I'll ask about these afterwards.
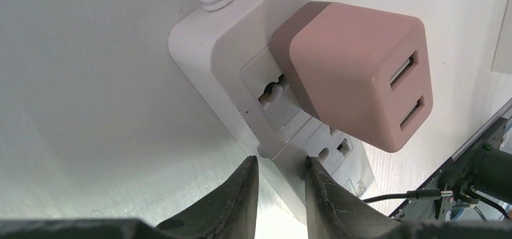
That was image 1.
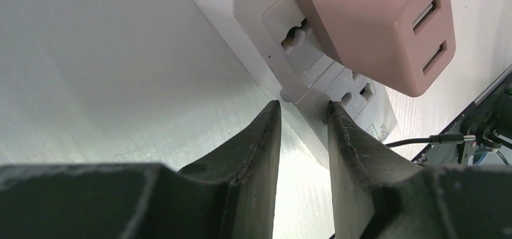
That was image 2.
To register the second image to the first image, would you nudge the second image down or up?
down
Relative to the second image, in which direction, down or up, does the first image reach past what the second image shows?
up
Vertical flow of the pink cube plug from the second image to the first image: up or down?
down
